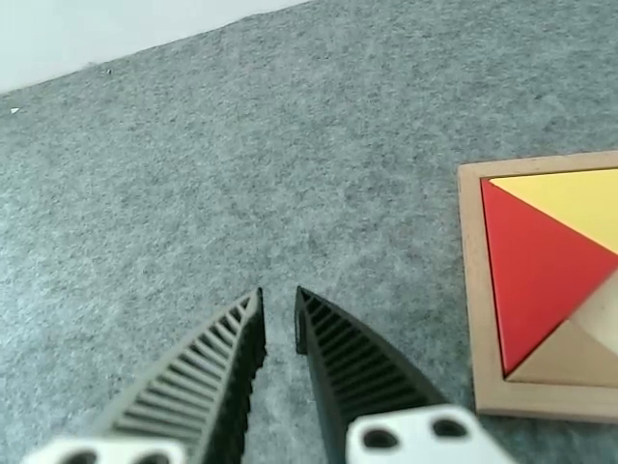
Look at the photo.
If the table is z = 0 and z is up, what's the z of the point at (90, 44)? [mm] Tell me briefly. Its height is 18 mm.
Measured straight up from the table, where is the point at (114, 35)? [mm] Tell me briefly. Its height is 20 mm.
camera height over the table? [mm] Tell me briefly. It's 186 mm up.
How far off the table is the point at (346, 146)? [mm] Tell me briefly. It's 0 mm up.
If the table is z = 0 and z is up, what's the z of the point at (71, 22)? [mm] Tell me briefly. Its height is 43 mm.
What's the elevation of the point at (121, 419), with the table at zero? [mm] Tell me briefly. It's 117 mm up.
